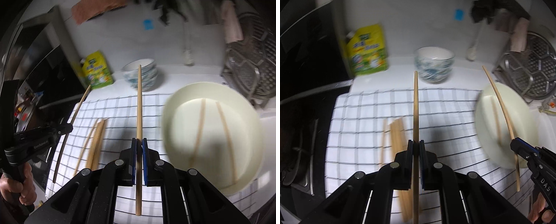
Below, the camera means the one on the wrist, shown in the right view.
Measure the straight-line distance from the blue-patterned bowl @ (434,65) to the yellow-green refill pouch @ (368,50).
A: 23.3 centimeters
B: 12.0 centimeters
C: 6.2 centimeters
A

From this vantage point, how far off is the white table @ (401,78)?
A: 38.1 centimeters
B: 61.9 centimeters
A

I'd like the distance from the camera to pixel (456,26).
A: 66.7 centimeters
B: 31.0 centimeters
B

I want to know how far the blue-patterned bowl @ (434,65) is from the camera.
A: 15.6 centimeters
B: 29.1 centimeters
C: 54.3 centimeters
B

